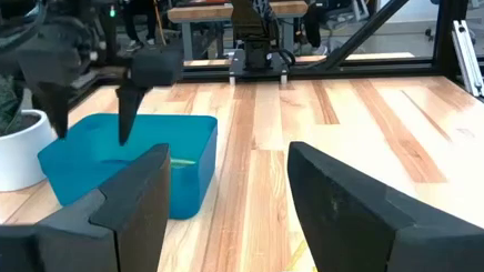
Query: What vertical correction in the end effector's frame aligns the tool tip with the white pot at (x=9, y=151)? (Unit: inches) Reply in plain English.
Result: The up/down offset of the white pot at (x=9, y=151) from the tool axis, in the gripper's own frame, is 6.1 in down.
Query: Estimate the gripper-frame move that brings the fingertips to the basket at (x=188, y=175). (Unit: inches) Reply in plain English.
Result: The fingertips will meet the basket at (x=188, y=175) after a gripper-frame move of 0.9 in to the left, 5.3 in down and 8.1 in forward.
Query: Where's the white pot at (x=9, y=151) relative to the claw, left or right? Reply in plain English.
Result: With respect to the fingers, the white pot at (x=9, y=151) is located on the left.
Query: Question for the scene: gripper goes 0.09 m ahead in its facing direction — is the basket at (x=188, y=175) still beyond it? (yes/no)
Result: yes
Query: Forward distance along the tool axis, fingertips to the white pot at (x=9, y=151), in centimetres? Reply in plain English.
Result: In the pointing direction, the distance still to close between the jaws and the white pot at (x=9, y=151) is 29.0 cm.
